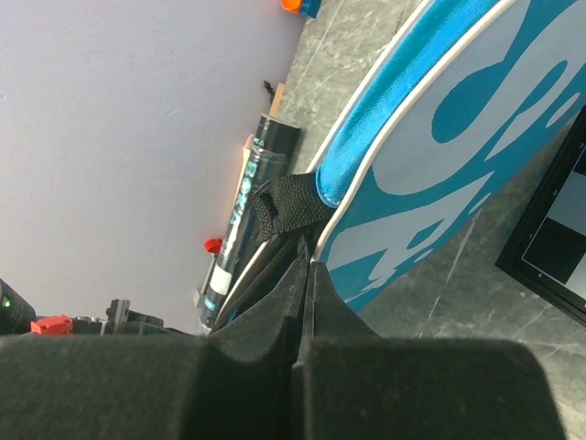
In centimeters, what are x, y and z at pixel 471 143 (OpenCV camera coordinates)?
(7.6, -3.2, 16.3)

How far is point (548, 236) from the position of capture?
0.878ft

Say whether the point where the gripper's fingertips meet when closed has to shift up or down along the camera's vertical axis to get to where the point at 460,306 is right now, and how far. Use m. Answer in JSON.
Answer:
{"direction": "down", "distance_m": 0.060}

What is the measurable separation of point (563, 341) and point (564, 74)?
0.198 metres

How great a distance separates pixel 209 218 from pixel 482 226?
0.612 m

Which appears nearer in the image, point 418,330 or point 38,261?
point 418,330

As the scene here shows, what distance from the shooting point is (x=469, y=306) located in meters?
0.338

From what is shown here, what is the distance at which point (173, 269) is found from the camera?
2.827 feet

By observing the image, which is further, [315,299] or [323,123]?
[323,123]

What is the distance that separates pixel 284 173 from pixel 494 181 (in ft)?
1.532

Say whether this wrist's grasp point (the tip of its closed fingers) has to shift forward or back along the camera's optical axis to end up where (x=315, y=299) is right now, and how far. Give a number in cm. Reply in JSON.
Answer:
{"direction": "back", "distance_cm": 4.8}

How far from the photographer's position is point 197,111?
75.3cm

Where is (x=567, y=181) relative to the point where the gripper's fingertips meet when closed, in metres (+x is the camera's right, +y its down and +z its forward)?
(0.185, -0.045, 0.112)

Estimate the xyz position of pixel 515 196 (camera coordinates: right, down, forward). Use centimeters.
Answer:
(18.5, -2.0, 31.6)

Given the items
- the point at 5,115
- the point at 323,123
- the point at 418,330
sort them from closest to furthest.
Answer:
the point at 418,330, the point at 323,123, the point at 5,115

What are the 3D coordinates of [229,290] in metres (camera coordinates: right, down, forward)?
(-0.112, 0.124, 0.717)

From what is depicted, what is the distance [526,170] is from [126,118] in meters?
0.641

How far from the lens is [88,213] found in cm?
75.0

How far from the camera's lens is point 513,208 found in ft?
1.034

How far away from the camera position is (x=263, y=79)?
0.775 meters

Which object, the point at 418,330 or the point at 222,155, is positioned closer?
the point at 418,330

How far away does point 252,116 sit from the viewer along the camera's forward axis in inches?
31.39

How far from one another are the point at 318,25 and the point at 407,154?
24.09 inches

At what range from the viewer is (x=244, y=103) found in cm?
78.0

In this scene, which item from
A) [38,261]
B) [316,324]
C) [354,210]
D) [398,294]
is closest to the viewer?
[316,324]

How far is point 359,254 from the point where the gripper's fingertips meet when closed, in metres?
0.049

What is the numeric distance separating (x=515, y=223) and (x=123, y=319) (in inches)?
12.98
